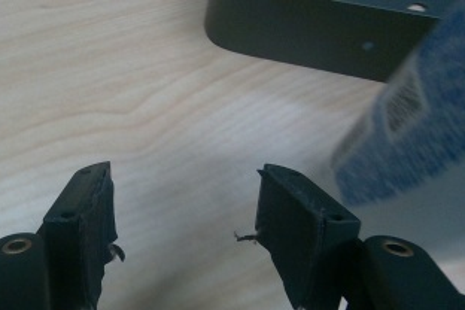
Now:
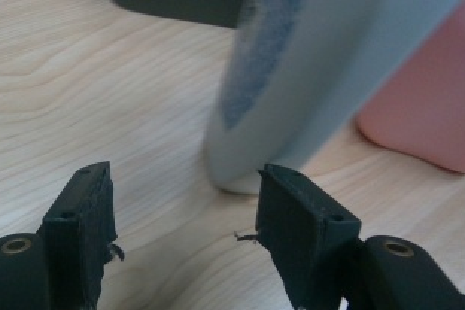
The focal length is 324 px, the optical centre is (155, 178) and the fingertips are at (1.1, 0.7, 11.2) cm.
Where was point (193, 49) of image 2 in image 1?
[292, 95]
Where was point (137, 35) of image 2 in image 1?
[235, 76]
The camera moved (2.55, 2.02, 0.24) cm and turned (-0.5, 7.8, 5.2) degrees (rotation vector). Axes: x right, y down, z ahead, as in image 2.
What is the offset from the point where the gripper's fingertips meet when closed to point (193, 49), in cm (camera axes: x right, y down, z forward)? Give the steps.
Match in image 1: (292, 95)
Lens distortion: small
Corrected for the turn = (292, 95) rotated by (0.5, -7.8, -5.2) degrees = (235, 86)
Disparity in x = 235 - 193 = 42 px
Pixels from centre = 235 - 155 = 80 px
Depth = (focal length * move right - pixels from centre * move ahead) / disparity = (324 * 2.55 - 80 * 0.24) / 42 = (826.2 - 19.2) / 42 = 807 / 42 = 19.2 cm
Right of the camera = (x - centre x) * depth / focal length = (193 - 155) * 19.2 / 324 = 2.3 cm
Down from the camera = (y - centre y) * depth / focal length = (49 - 178) * 19.2 / 324 = -7.6 cm
From the fingertips = (right, down, depth) - fingertips = (2.3, -7.6, 19.2) - (1.1, 0.7, 11.2) = (1.2, -8.3, 8.0) cm
Between the fingers? no
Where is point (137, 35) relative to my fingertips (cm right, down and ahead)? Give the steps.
Match in image 1: (235, 76)
Lens distortion: small
Corrected for the turn = (235, 76) rotated by (0.5, -7.8, -5.2) degrees = (180, 70)
Disparity in x = 180 - 137 = 43 px
Pixels from centre = 180 - 155 = 25 px
Depth = (focal length * move right - pixels from centre * move ahead) / disparity = (324 * 2.55 - 25 * 0.24) / 43 = (826.2 - 6) / 43 = 820.2 / 43 = 19.1 cm
Right of the camera = (x - centre x) * depth / focal length = (137 - 155) * 19.1 / 324 = -1.1 cm
Down from the camera = (y - centre y) * depth / focal length = (35 - 178) * 19.1 / 324 = -8.4 cm
From the fingertips = (right, down, depth) - fingertips = (-1.1, -8.4, 19.1) - (1.1, 0.7, 11.2) = (-2.2, -9.1, 7.9) cm
Between the fingers? no
